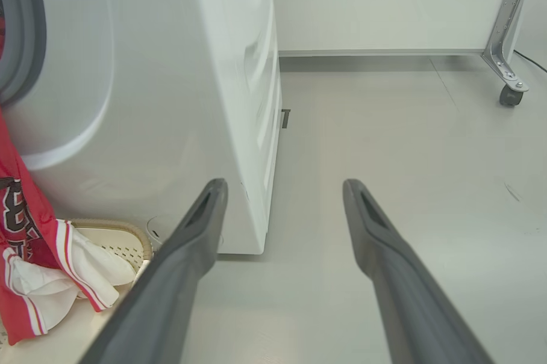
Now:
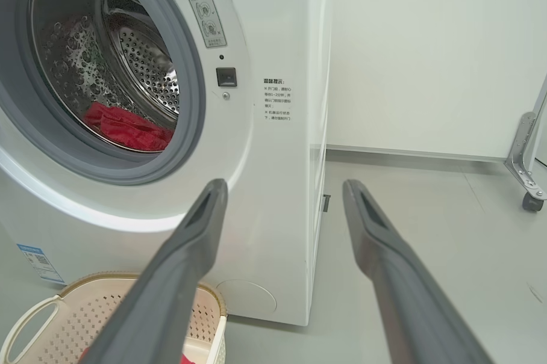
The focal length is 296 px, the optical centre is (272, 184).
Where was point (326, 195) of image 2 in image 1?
[286, 109]
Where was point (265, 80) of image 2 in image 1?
out of view
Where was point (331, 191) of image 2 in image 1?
[291, 106]
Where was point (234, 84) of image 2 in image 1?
out of view
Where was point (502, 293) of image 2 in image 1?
[476, 195]
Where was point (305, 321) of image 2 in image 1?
[259, 249]
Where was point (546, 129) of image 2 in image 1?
[525, 18]
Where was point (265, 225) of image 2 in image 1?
[177, 141]
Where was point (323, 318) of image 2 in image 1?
[282, 244]
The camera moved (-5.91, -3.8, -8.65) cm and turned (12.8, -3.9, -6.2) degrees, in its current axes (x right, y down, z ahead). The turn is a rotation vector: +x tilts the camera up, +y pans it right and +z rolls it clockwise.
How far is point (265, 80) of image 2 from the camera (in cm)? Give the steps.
In image 1: out of view, so can't triangulate
Estimated depth ~ 27.2 cm
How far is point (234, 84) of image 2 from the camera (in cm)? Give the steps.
In image 1: out of view, so can't triangulate
Estimated depth ~ 29.4 cm
